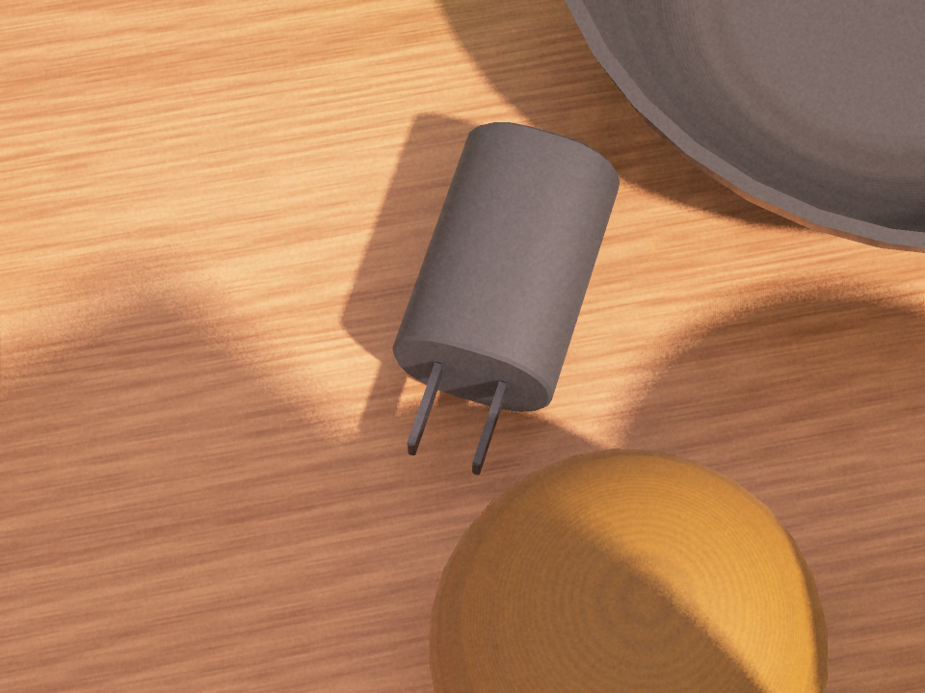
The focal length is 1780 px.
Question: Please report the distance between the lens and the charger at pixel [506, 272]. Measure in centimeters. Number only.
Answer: 33.1

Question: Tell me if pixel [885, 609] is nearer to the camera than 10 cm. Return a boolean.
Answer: false

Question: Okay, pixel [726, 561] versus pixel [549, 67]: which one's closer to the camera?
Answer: pixel [726, 561]

